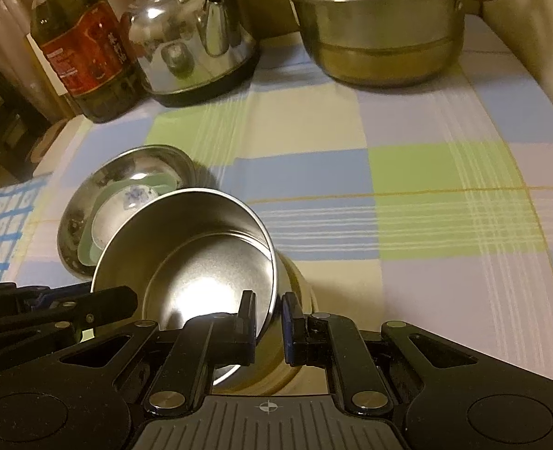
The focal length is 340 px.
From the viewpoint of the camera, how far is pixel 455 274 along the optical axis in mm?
285

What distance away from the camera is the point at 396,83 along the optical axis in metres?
0.43

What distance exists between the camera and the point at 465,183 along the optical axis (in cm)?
33.4

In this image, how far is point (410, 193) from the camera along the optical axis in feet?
1.14

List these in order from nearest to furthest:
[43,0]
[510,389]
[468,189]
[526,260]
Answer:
1. [510,389]
2. [526,260]
3. [468,189]
4. [43,0]

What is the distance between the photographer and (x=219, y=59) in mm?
504

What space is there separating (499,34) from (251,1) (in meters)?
0.48

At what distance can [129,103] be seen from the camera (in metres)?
0.60

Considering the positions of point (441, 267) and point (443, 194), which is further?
point (443, 194)

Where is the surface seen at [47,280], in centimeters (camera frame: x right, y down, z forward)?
(-32.6, 8.2, 41.3)

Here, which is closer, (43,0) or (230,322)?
(230,322)

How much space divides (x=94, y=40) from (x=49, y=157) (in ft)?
3.53

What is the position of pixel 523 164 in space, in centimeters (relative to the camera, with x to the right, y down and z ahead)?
(28.8, -6.8, 32.2)

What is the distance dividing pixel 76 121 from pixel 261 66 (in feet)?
4.39

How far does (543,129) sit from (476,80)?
13.1cm

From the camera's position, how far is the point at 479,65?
1.424 ft

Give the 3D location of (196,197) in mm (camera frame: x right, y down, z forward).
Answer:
(-43, -15, 181)

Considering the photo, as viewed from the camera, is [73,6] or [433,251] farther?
[73,6]

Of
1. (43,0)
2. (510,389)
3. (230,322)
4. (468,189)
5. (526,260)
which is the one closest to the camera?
(510,389)

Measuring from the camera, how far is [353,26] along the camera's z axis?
0.38 m

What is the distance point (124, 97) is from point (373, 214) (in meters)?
0.52

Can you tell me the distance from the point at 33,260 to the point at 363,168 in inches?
19.75

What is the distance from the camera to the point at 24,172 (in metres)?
1.73
